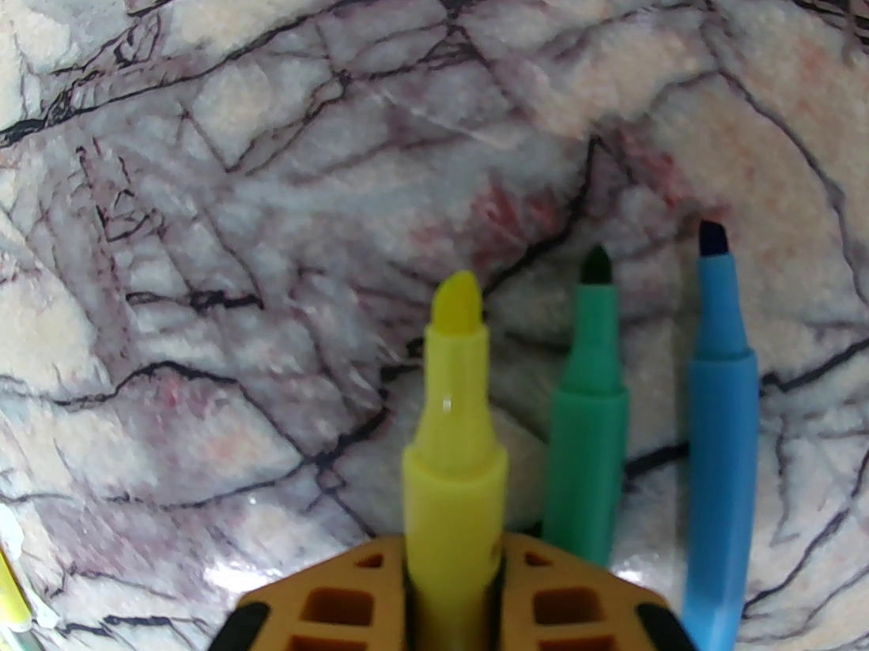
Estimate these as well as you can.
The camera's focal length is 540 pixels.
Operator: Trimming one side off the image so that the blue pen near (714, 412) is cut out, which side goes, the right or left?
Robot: Right
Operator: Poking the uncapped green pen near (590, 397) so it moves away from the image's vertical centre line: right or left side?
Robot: Left
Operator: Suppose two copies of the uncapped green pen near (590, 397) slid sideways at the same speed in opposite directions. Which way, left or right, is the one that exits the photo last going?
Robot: Left
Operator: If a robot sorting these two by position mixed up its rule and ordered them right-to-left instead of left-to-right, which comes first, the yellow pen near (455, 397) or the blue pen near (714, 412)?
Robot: The blue pen
